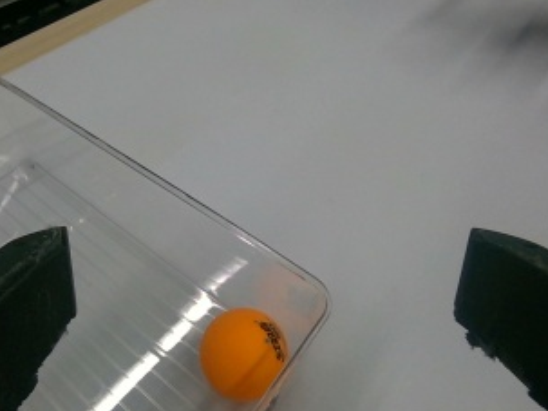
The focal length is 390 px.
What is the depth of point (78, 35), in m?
0.471
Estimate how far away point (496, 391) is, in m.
0.192
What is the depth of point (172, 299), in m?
0.229
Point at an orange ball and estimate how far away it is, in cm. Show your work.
Location: (245, 348)
Opposite edges: (211, 385), (273, 322)
Size in the image = √((273 - 211)² + (385 - 322)²) = 88 px
True size ≈ 3.9 cm
Depth = focal length · true size / size in the image = 390 · 3.9 / 88 = 17.3 cm
